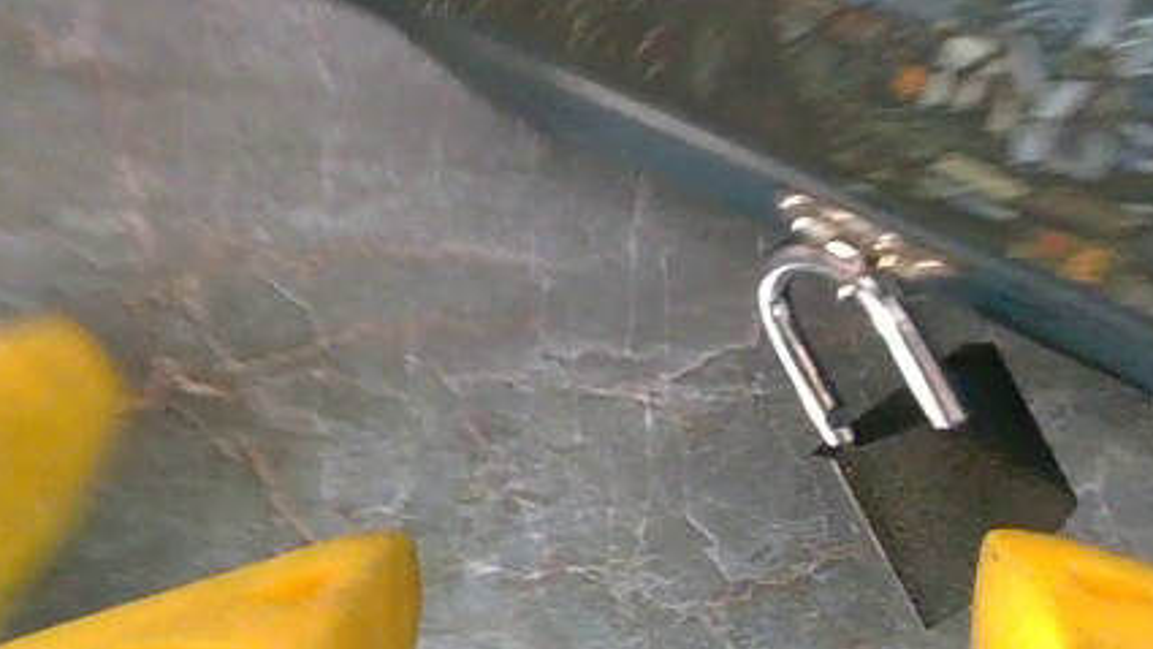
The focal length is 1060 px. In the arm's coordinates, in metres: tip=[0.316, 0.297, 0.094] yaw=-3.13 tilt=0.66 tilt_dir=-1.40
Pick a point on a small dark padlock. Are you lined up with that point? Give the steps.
Small dark padlock: pixel (950, 481)
Where the gripper would land, going straight down: (764, 500)
Error right in the image ≈ 0.027 m
Error up in the image ≈ 0.005 m
Image right, in the arm's axes = (cos(yaw), sin(yaw)) = (cos(-3.13), sin(-3.13)) = (-1.000, -0.012)
Image up, in the arm's axes = (-sin(yaw), cos(yaw)) = (0.012, -1.000)
Move = error right × image right + error up × image up = 0.027 × (-1.000, -0.012) + 0.005 × (0.012, -1.000) = (-0.027, -0.005) m
Goal = tip + move = (0.316, 0.297) + (-0.027, -0.005) = (0.289, 0.292) m
Length of the move = √((-0.027)² + (-0.005)²) = 0.027 m
Lined up (within 0.02 m)? 0.027 ≥ 0.02, so no
